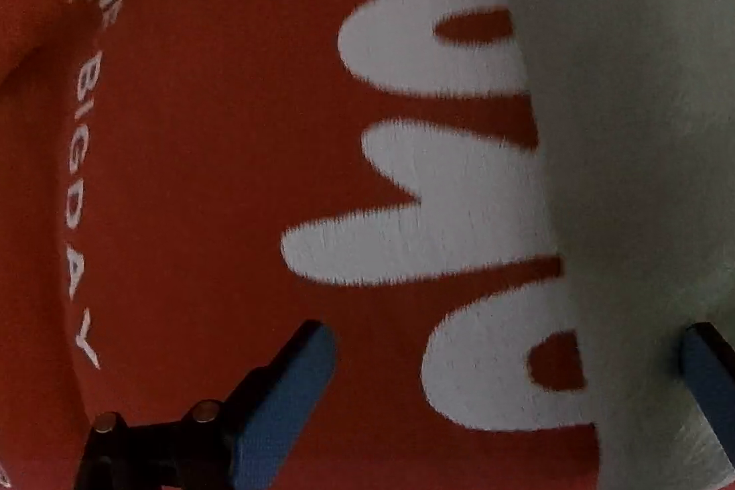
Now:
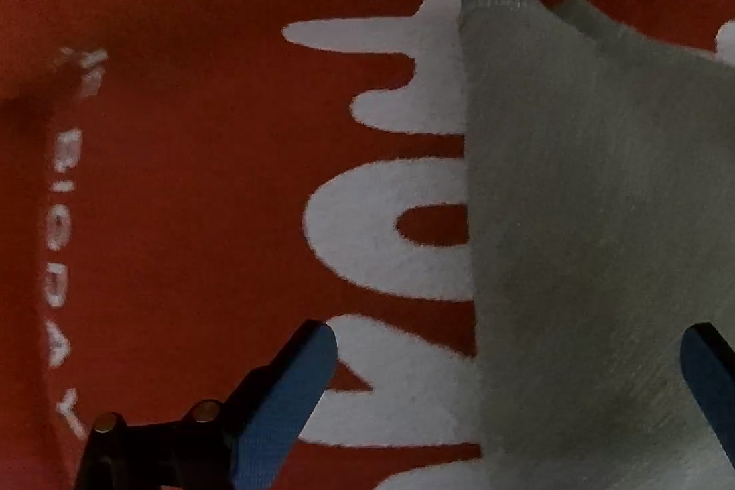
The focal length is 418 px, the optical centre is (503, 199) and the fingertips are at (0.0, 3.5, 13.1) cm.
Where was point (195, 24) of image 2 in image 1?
out of view
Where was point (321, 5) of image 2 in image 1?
out of view
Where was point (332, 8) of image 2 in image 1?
out of view
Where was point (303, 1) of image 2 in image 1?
out of view
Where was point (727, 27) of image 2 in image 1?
out of view
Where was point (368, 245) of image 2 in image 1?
[405, 55]
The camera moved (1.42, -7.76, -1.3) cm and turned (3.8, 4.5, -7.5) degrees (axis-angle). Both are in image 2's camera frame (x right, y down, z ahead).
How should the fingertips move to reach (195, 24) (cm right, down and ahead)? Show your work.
Match in image 1: out of view, so can't triangulate
Depth: about 17.9 cm
Right of the camera: about -18.0 cm
Down from the camera: about -10.2 cm
From the fingertips = (right, down, depth) - fingertips = (-18.0, -10.2, 17.9) - (0.0, 3.5, 13.1) = (-18.0, -13.7, 4.8) cm
Is that point where the fingertips would close? no
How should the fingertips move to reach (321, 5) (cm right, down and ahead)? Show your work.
Match in image 1: out of view, so can't triangulate
Depth: about 19.8 cm
Right of the camera: about -10.1 cm
Down from the camera: about -10.8 cm
From the fingertips = (right, down, depth) - fingertips = (-10.1, -10.8, 19.8) - (0.0, 3.5, 13.1) = (-10.1, -14.3, 6.7) cm
Is that point where the fingertips would close? no
